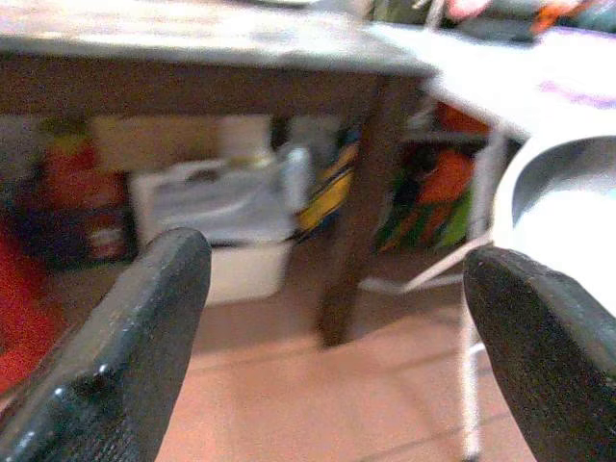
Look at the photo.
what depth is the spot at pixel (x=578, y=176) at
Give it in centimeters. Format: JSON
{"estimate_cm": 19.3}
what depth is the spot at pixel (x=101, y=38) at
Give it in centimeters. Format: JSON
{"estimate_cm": 40.6}
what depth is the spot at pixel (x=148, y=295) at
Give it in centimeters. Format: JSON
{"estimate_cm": 6.8}
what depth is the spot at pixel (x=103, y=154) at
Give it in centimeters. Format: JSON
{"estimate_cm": 90.5}
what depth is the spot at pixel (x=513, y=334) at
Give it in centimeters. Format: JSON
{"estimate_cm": 8.0}
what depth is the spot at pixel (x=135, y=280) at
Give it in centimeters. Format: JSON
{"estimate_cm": 7.2}
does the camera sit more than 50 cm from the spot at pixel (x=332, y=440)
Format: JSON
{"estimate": true}
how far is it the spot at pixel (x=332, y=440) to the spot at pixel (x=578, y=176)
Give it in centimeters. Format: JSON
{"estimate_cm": 76.9}
